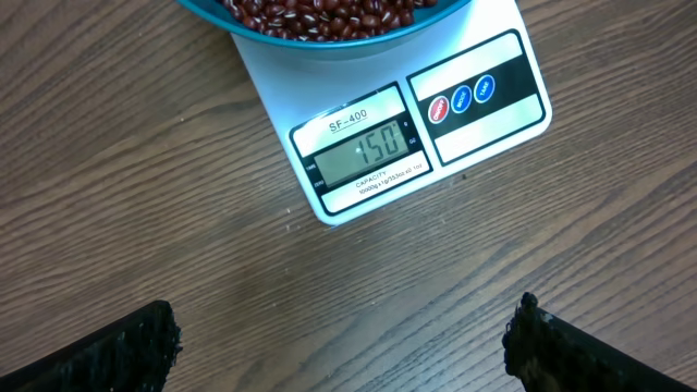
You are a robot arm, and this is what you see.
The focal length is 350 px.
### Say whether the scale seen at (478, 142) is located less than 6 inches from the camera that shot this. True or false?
False

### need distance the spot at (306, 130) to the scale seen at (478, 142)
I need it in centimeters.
10.1 centimeters

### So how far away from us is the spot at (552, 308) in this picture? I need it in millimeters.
228 millimeters

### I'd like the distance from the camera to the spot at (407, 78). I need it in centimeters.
20.0 centimeters

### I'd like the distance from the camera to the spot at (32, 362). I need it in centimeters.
22.9 centimeters

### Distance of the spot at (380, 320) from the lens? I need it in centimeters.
22.8 centimeters

